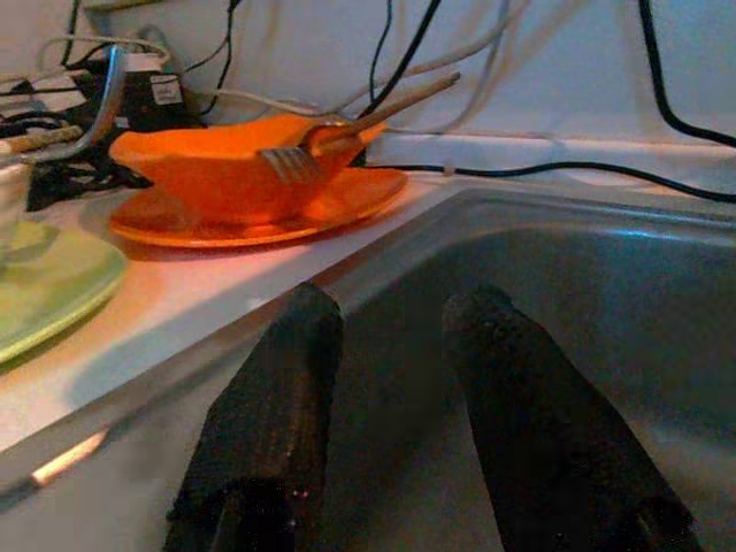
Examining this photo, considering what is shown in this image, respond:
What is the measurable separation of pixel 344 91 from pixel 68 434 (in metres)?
0.425

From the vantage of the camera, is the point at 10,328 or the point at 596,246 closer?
the point at 10,328

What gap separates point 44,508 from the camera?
0.119 m

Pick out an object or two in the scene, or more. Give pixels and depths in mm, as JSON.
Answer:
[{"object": "orange plate", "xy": [346, 196], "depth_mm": 358}, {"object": "fork", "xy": [293, 161], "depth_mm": 253}, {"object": "orange bowl", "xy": [220, 173], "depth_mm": 276}]

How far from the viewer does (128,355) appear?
18.6 centimetres

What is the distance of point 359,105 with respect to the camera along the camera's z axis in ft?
1.566

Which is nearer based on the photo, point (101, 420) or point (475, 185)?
point (101, 420)

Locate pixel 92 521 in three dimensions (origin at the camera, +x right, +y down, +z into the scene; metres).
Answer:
(-0.068, 0.063, 0.115)

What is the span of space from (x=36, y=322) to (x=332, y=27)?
40.3 centimetres

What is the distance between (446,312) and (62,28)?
2.675 ft

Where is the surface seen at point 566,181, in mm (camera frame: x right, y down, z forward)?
(173, -77, 395)

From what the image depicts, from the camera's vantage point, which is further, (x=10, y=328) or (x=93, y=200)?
(x=93, y=200)

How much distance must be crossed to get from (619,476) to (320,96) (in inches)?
19.90

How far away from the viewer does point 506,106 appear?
0.411 meters

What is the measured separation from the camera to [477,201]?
0.365 metres

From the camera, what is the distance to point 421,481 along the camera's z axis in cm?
29.7

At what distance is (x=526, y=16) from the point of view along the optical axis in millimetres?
369

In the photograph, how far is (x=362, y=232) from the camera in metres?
0.319
